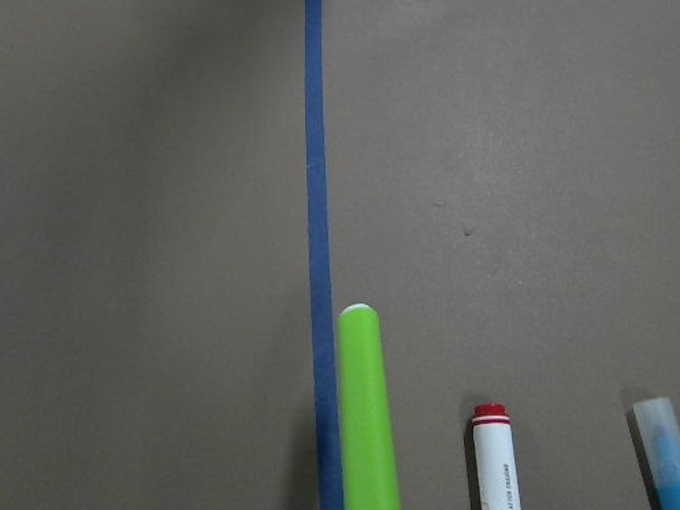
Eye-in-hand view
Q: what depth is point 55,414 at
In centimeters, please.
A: About 28 cm from the camera.
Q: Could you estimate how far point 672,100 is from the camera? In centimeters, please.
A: 36 cm or so.
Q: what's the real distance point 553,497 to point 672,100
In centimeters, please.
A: They're about 23 cm apart.
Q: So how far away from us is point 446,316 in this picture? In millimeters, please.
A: About 300 mm.
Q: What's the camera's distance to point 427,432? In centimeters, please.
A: Estimated at 28 cm.
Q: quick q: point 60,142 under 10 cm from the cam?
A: No
